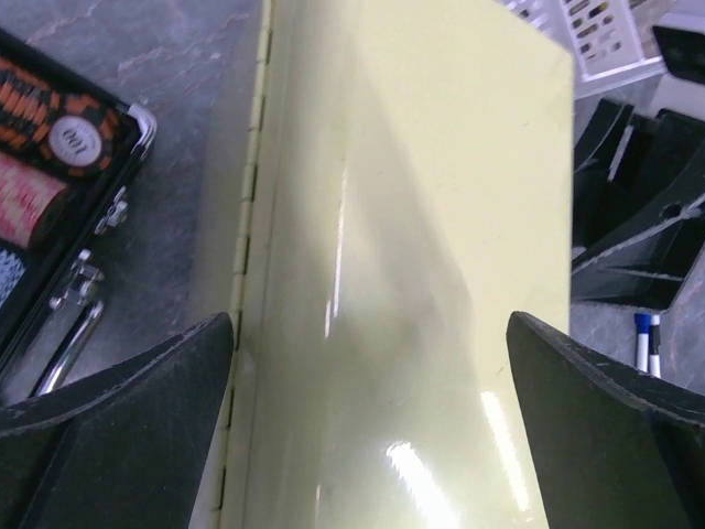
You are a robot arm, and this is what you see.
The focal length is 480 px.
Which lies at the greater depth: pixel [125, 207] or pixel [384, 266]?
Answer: pixel [125, 207]
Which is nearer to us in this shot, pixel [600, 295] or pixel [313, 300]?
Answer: pixel [313, 300]
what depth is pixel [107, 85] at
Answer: roughly 30.8 cm
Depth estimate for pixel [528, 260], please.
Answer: roughly 19.8 cm
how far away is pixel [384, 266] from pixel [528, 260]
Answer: roughly 7.4 cm
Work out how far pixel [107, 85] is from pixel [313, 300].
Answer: roughly 24.9 cm
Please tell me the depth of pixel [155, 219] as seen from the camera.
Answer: roughly 31.3 cm
